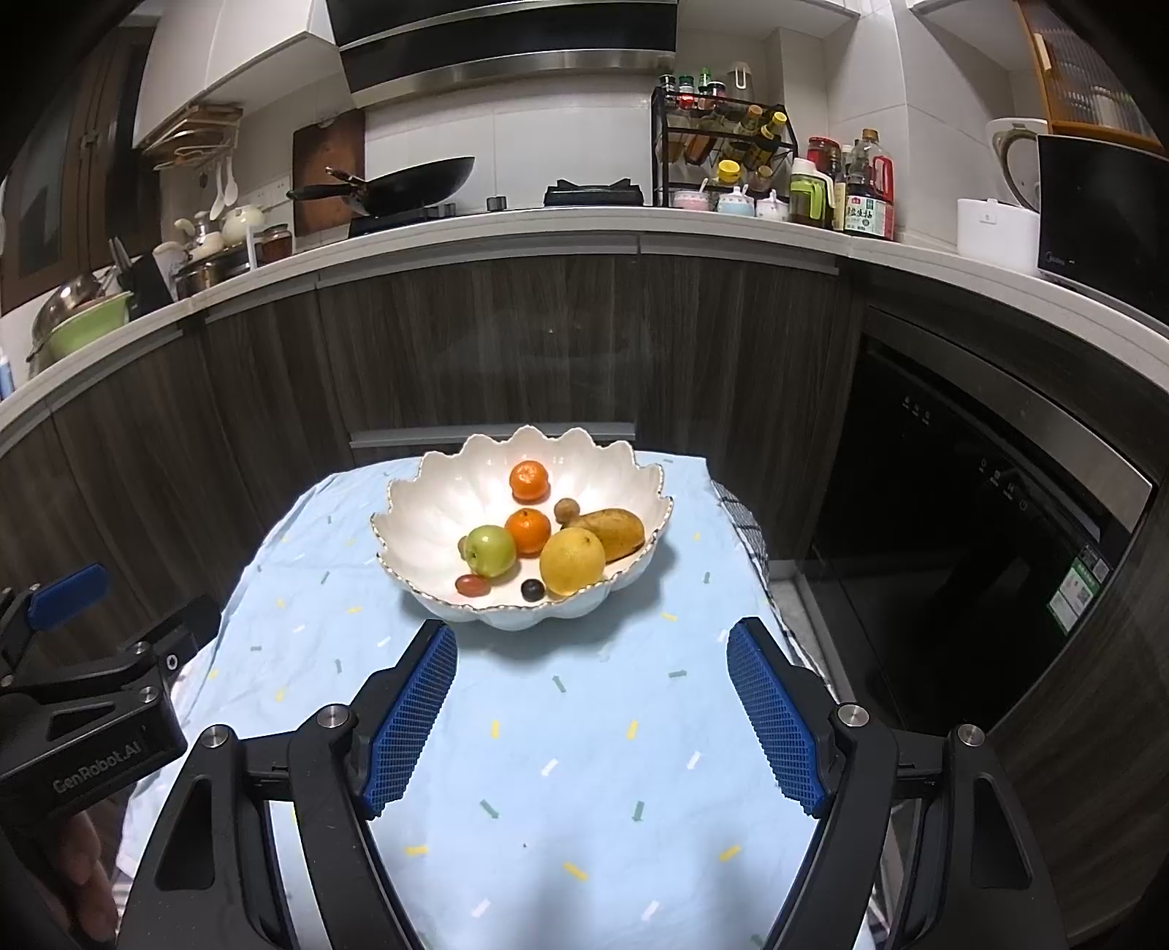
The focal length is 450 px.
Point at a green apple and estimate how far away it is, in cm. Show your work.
Pixel: (489, 549)
Edge pixels: (476, 527), (502, 573)
Size in pixels = √((502 - 476)² + (573 - 527)²) = 53 px
Actual size ≈ 4.7 cm
Depth = focal length · actual size / size in pixels = 450 · 4.7 / 53 = 39.9 cm
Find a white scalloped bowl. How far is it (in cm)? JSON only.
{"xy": [460, 492], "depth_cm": 50.0}
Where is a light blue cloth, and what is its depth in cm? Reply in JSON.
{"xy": [566, 872], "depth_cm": 19.9}
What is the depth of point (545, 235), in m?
0.623
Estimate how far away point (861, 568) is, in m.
0.702
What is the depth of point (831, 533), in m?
0.821
